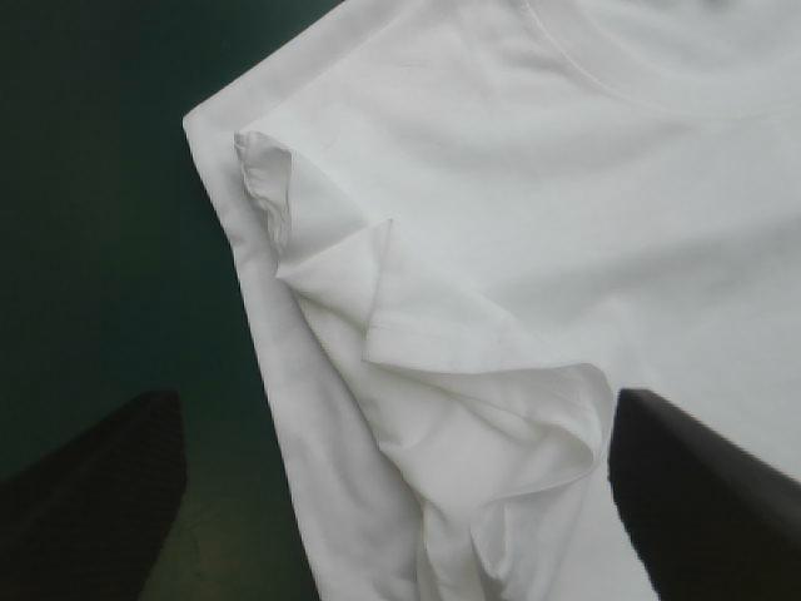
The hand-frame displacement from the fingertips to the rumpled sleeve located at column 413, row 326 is 0.7 centimeters right, 3.8 centimeters down and 12.5 centimeters forward.
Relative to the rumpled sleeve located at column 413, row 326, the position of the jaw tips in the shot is lower.
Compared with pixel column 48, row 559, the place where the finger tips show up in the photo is higher.
